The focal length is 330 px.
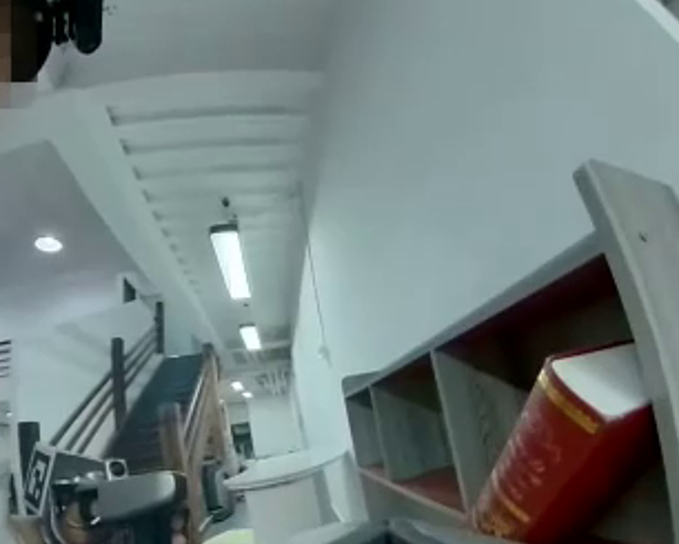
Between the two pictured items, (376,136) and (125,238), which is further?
(125,238)

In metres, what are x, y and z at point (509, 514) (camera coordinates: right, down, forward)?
(0.110, 0.158, 0.164)

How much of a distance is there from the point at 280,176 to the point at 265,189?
0.161m

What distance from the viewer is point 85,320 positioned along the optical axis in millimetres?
3649

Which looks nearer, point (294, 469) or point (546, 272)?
point (546, 272)

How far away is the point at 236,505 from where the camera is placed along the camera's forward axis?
3354 millimetres

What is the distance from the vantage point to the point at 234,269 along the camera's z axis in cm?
257.9

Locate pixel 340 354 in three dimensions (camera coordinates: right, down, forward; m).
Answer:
(0.000, 0.389, 1.567)

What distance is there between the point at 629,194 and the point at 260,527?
54.74 inches

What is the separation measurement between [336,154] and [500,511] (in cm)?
135.4

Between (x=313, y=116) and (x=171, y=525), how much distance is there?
1.828m

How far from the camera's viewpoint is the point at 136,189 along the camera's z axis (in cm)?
202.0

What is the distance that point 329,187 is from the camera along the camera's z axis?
1.521 meters

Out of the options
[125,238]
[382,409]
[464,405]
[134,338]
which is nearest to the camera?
[464,405]

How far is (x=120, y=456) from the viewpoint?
318.4 centimetres

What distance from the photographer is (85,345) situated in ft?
11.549

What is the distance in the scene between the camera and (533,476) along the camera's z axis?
0.485 ft

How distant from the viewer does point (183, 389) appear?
15.509 ft

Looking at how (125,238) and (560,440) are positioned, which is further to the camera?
(125,238)

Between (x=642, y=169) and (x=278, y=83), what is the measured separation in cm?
153.0

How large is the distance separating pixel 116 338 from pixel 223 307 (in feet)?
5.835

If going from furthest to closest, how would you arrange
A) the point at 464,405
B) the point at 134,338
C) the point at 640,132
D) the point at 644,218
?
the point at 134,338
the point at 464,405
the point at 640,132
the point at 644,218

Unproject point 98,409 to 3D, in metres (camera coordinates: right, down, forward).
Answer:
(-2.936, 1.476, 3.424)
